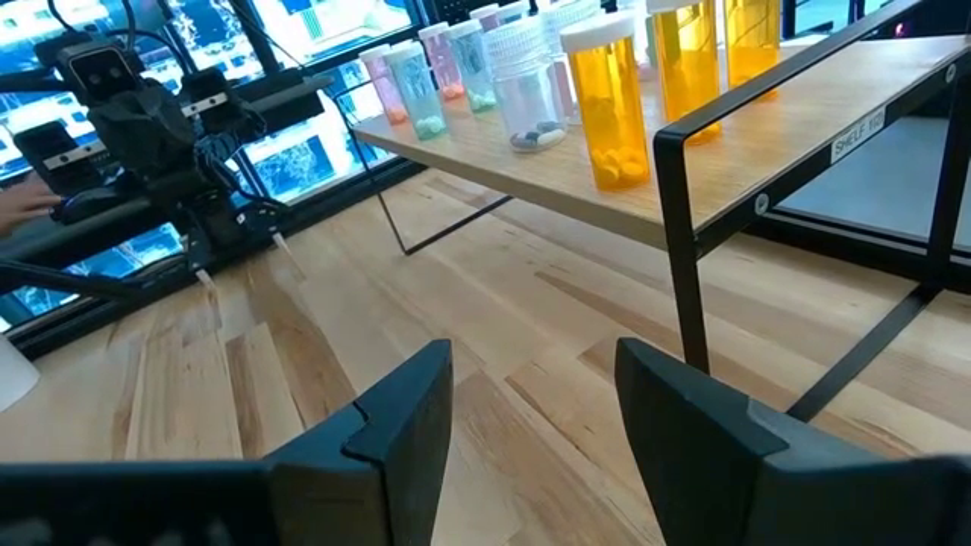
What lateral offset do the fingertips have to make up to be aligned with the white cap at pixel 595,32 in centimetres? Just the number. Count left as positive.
-2.5
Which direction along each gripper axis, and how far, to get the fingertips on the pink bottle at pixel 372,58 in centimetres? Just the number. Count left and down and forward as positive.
11.1, -8.0, 33.5
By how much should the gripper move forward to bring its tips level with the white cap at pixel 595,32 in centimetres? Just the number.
9.8
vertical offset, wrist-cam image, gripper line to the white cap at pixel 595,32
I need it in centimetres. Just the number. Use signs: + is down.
-7.5
